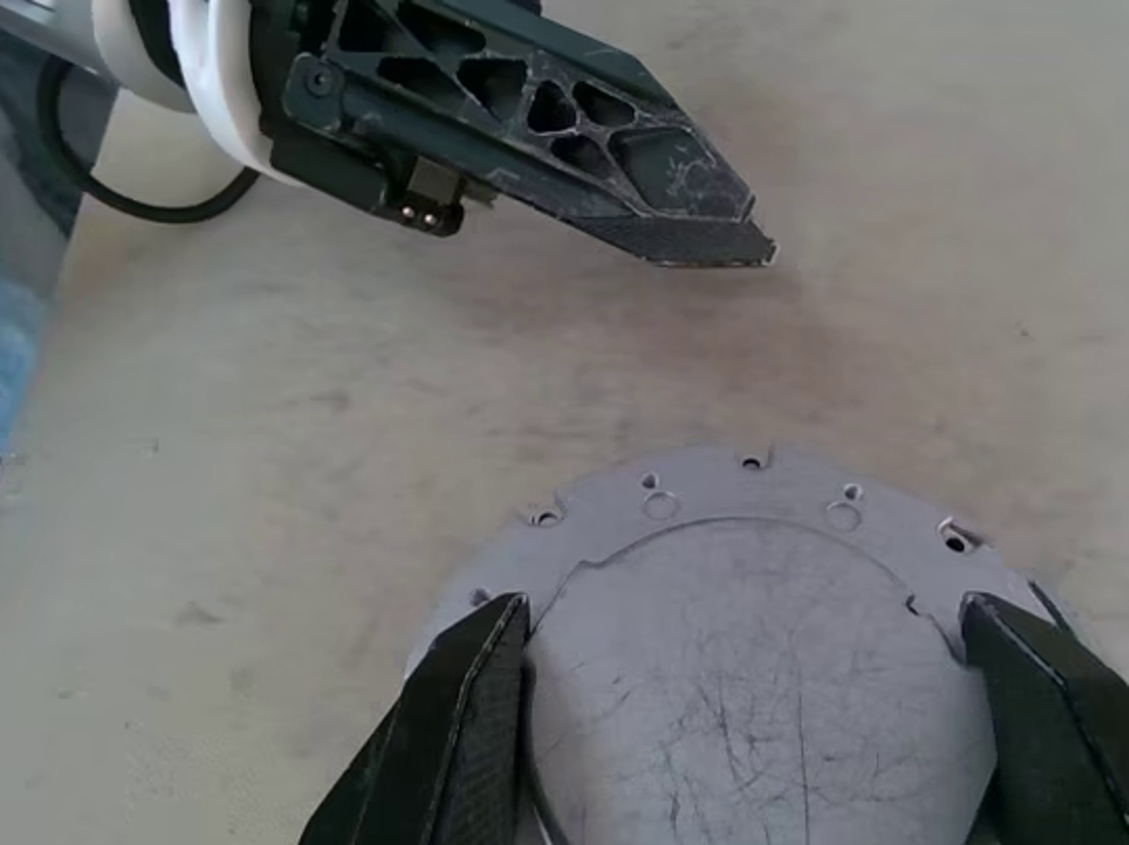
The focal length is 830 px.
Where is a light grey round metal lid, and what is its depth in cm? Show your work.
Pixel: (762, 731)
Edge pixels: (449, 594), (979, 797)
Span in the image = sqrt((979 - 449)**2 + (797 - 594)**2) = 568 px
Actual span ~ 6.9 cm
Distance from the camera = focal length * actual span / span in the image = 830 * 6.9 / 568 = 10.1 cm
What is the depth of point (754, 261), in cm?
14.3
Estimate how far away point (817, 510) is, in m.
0.113
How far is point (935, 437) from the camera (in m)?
0.144
